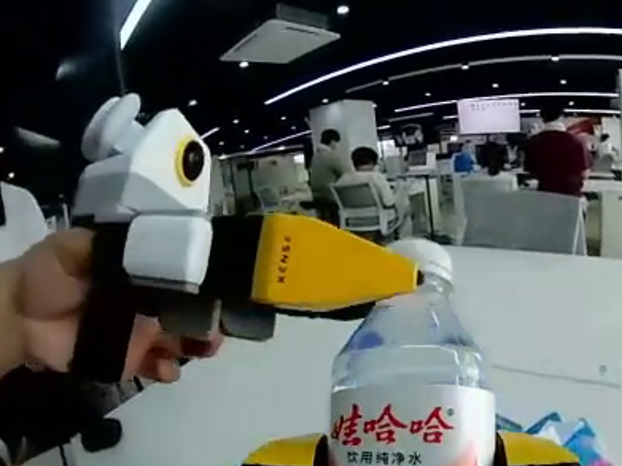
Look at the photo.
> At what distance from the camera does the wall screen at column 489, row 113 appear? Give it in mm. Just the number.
2831
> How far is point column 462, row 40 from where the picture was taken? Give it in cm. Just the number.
356.4
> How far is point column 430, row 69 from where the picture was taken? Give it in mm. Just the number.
4878
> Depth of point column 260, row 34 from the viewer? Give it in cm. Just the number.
308.8
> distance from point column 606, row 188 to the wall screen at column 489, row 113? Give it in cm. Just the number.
133.3
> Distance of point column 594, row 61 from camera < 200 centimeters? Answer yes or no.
No
